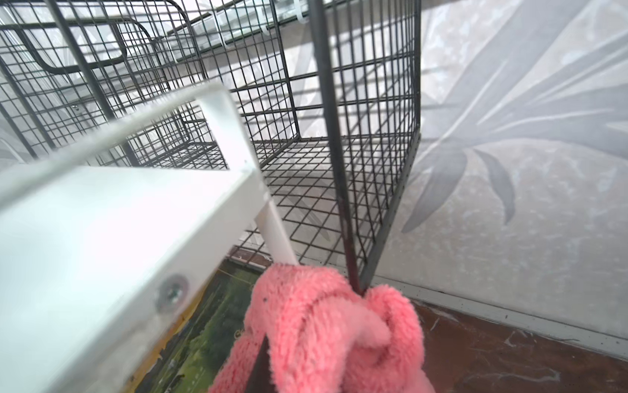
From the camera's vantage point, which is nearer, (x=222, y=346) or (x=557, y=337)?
(x=222, y=346)

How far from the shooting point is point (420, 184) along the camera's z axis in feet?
1.07

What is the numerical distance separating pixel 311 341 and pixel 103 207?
7.9 centimetres

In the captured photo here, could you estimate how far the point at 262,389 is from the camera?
0.06 m

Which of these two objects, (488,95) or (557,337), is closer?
(488,95)

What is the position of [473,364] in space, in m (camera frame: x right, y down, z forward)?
(0.190, 0.189, 0.323)

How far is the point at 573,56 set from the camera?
8.29 inches

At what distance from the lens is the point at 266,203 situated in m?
0.08

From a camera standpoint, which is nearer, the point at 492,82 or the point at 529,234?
the point at 492,82

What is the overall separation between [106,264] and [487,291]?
1.467ft

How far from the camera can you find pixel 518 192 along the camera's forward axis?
11.22 inches

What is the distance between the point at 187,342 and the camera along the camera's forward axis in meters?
0.16

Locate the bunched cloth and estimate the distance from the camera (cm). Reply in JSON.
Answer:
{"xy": [327, 329], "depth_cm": 6.4}

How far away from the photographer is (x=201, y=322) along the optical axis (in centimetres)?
16.4

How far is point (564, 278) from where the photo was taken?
31.9cm

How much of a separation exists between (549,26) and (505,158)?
0.350 feet

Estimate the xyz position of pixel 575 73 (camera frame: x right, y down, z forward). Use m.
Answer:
(0.202, -0.089, 0.216)

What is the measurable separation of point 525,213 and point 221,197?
13.38 inches
